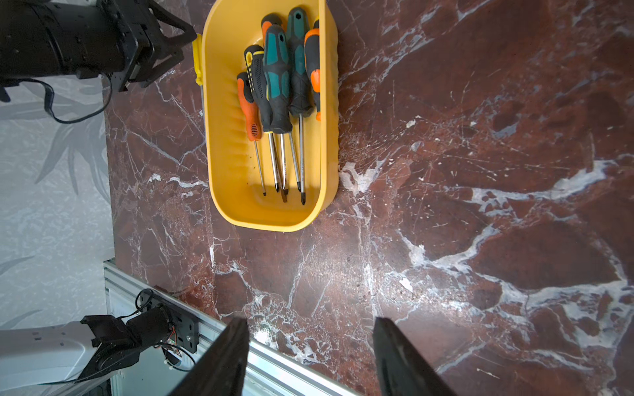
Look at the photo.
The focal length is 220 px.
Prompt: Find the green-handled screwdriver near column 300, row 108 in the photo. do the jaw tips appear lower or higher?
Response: In the photo, the jaw tips appear lower than the green-handled screwdriver near column 300, row 108.

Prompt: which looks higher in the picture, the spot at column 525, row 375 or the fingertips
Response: The fingertips are higher in the picture.

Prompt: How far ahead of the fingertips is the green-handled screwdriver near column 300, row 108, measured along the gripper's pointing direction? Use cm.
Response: Around 21.3 centimeters to go.

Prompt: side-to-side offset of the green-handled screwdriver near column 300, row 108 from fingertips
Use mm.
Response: Best guess: 13 millimeters left.

